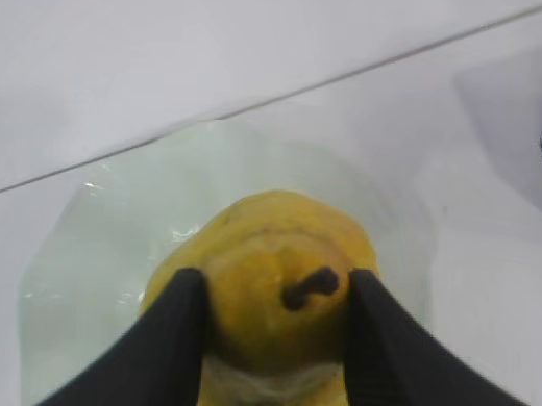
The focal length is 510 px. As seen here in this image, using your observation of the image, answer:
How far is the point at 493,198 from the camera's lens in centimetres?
32.2

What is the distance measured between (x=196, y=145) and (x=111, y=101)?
0.100 metres

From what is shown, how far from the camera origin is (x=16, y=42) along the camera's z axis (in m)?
0.391

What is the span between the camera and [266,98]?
35.5 cm

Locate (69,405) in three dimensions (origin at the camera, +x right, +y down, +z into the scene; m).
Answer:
(-0.027, 0.027, 0.070)

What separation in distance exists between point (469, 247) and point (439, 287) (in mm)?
31

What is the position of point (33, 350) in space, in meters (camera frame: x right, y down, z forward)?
(-0.149, 0.092, 0.328)

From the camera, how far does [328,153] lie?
1.092 feet

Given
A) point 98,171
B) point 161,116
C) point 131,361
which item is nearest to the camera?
point 131,361

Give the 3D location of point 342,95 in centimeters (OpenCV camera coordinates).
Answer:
(4.9, -7.4, 34.8)

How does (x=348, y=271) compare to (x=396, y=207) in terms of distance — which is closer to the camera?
(x=348, y=271)

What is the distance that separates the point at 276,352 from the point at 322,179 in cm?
22.1

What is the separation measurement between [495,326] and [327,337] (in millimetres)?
232

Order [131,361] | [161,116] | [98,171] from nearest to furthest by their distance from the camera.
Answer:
[131,361], [98,171], [161,116]

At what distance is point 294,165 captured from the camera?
318 mm

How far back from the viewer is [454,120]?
337 millimetres

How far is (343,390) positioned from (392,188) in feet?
0.705

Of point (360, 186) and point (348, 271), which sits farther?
point (360, 186)

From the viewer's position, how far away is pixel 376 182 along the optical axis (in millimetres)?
330

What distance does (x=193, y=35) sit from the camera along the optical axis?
37.6 cm

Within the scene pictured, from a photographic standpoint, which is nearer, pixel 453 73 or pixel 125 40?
pixel 453 73

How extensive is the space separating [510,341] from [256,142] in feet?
0.612

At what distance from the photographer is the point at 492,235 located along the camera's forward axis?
0.317 meters
